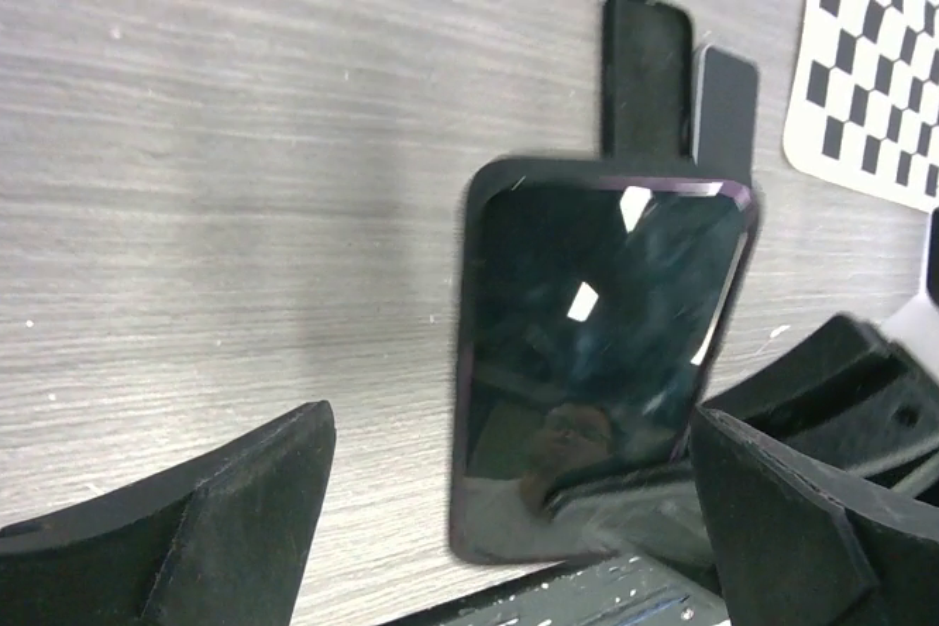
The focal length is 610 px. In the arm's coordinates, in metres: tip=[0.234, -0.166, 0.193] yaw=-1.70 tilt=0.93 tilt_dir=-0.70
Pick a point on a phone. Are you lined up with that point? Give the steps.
Phone: pixel (637, 66)
Where the gripper would land, going straight down: (454, 395)
Gap right in the picture ~ 0.222 m
Gap up in the picture ~ 0.161 m
Picture right, in the arm's axes = (cos(yaw), sin(yaw)) = (cos(-1.70), sin(-1.70)) = (-0.129, -0.992)
Picture up, in the arm's axes = (-sin(yaw), cos(yaw)) = (0.992, -0.129)
Move = gap right * picture right + gap up * picture up = 0.222 * (-0.129, -0.992) + 0.161 * (0.992, -0.129) = (0.131, -0.241) m
New position = tip + move = (0.234, -0.166) + (0.131, -0.241) = (0.365, -0.407) m
Distance to move = sqrt(0.131**2 + (-0.241)**2) = 0.274 m
Lined up (within 0.02 m)? 0.274 >= 0.02, so no
